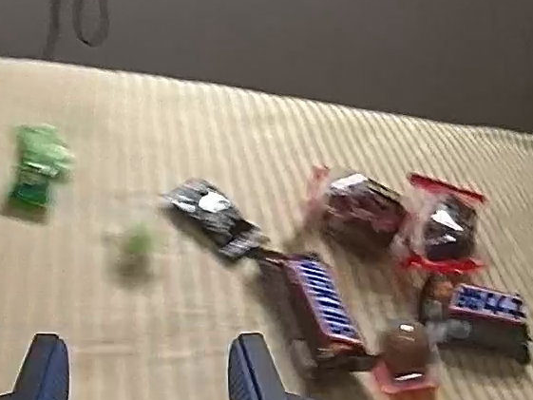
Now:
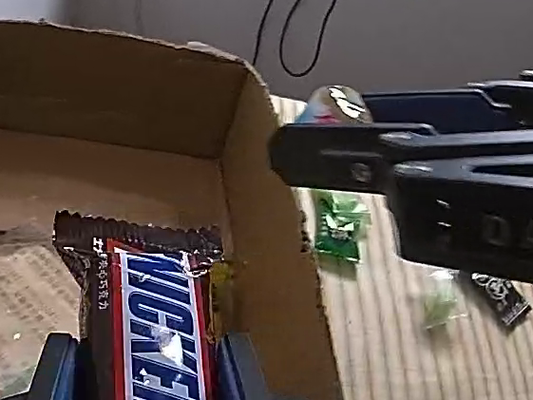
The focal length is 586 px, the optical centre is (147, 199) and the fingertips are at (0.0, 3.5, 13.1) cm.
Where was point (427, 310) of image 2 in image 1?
[123, 247]
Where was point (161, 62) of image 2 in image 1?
out of view
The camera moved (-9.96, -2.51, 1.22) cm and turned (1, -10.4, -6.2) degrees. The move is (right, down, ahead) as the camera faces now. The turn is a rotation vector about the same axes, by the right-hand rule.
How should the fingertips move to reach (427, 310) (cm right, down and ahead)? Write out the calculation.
In image 1: (123, 247)
Lens distortion: too large to triangulate
Depth by eye ≈ 25.8 cm
Right of the camera ≈ 13.6 cm
Down from the camera ≈ 5.4 cm
Offset = (right, down, depth) - fingertips = (13.6, 5.4, 25.8) - (0.0, 3.5, 13.1) = (13.6, 1.9, 12.7) cm
Is that point where the fingertips would close? no
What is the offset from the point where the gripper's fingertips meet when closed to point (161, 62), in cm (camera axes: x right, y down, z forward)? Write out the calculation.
In image 1: out of view, so can't triangulate
Depth by eye ≈ 27.9 cm
Right of the camera ≈ 0.7 cm
Down from the camera ≈ -6.7 cm
Offset = (right, down, depth) - fingertips = (0.7, -6.7, 27.9) - (0.0, 3.5, 13.1) = (0.7, -10.2, 14.8) cm
Is that point where the fingertips would close? no
